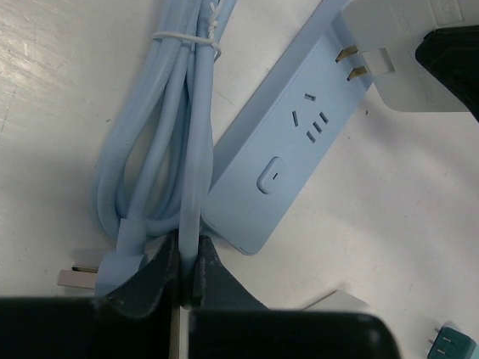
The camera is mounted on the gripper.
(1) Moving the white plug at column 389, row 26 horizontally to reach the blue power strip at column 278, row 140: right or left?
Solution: left
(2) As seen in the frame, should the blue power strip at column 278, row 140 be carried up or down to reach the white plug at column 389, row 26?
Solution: up
